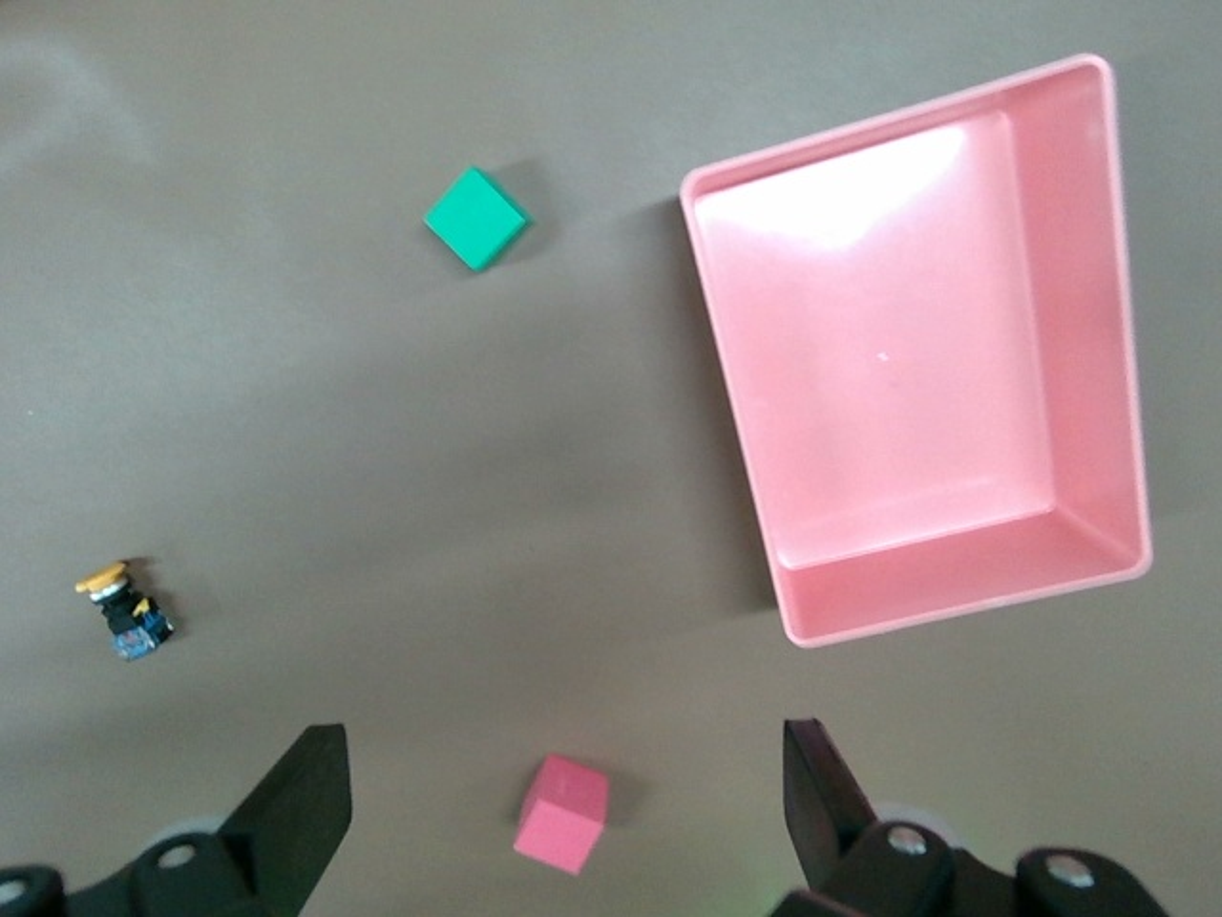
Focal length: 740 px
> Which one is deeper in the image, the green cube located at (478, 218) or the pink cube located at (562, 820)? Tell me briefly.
The pink cube, by depth.
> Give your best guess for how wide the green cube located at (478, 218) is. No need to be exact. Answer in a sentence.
I'd say 5 cm.
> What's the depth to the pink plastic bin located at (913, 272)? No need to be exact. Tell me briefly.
Estimated at 53 cm.
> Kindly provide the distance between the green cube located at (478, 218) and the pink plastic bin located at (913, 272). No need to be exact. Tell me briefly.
Close to 31 cm.
